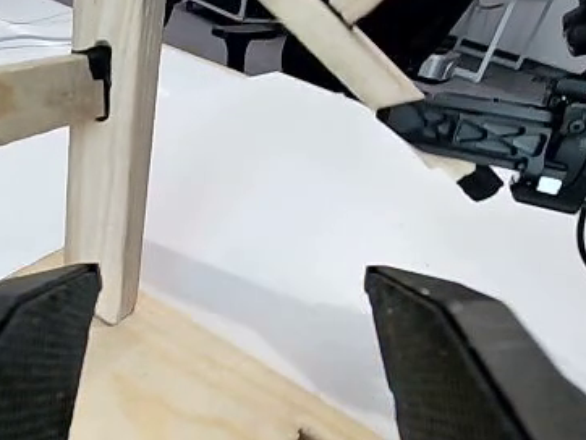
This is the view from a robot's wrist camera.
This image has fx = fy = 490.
**Question:** Which is closer to where the photo was taken from, the spot at 423,303 or the spot at 450,117?
**Answer:** spot at 423,303

**Question:** Tell me how far it is between the spot at 403,380 and the spot at 67,434. In inches, please. Leave out the unit.
**Answer:** 2.3

**Question:** From the camera, how far is the spot at 403,380, in inches? Leave out the unit.
**Answer:** 3.3

**Question:** Give me the range from the camera to the spot at 554,183. In inches, please. Leave out the unit.
**Answer:** 9.8

**Question:** What's the distance from my viewpoint to the spot at 67,434, in inches? Leave out the unit.
**Answer:** 3.0

**Question:** am i right that the spot at 195,285 is further from camera than the spot at 62,89
Return a boolean.
**Answer:** True

**Question:** Determine the distance from the spot at 554,183 to the spot at 423,303. In inches, please. Leave out the unit.
**Answer:** 7.9

